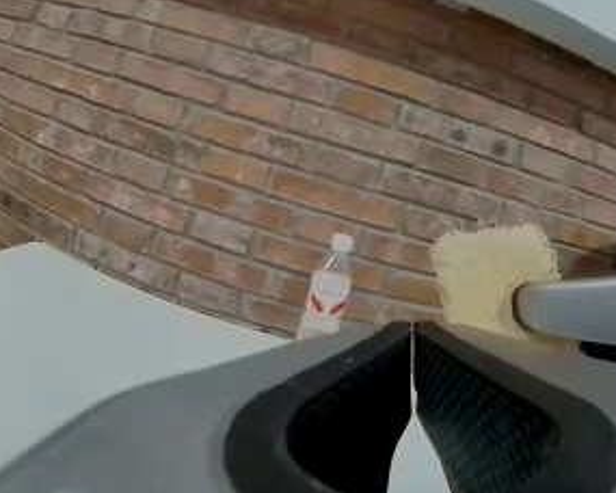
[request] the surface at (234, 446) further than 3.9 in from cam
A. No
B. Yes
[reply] A.
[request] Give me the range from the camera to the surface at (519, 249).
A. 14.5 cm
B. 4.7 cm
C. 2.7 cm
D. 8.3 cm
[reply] A.
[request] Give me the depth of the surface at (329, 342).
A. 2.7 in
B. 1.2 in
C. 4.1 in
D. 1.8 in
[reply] C.
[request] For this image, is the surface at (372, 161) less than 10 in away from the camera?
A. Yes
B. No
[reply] B.
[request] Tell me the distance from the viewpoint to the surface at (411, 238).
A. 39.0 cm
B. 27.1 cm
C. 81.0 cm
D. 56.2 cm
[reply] D.
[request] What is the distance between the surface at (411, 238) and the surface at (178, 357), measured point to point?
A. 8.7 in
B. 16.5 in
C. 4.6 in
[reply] B.
